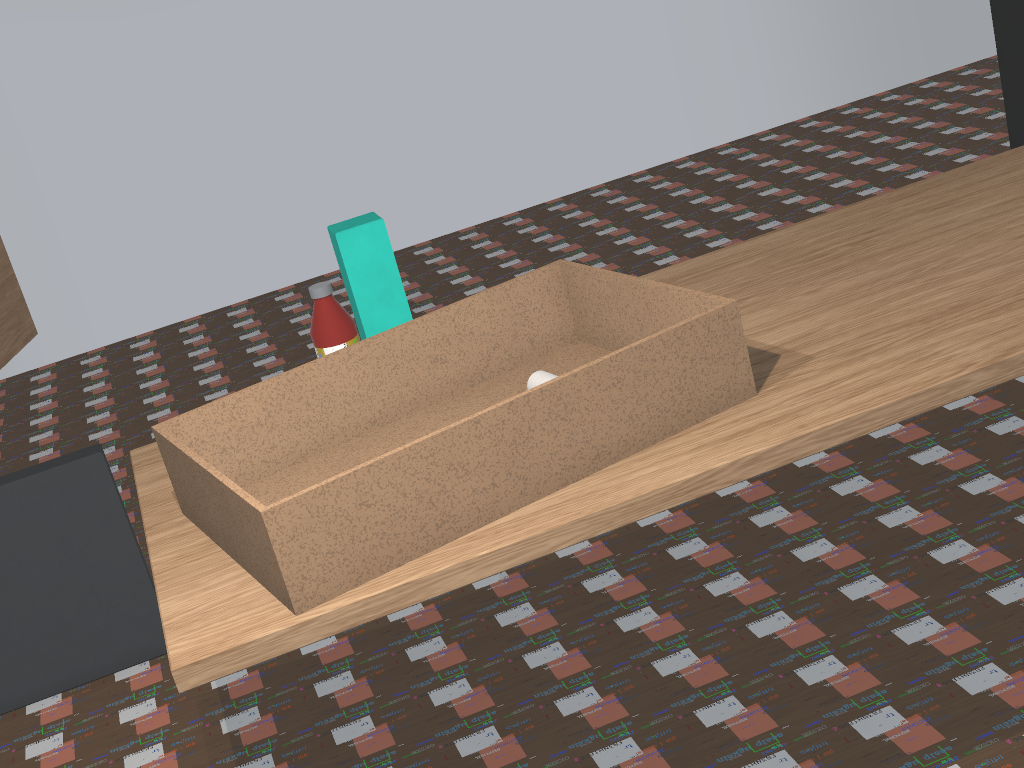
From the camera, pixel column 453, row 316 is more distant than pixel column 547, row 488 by 0.35 m.
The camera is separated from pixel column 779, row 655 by 2.80 m.
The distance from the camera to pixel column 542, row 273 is 2.05 m.
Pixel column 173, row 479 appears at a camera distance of 1.84 m.
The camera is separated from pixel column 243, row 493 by 1.56 m.
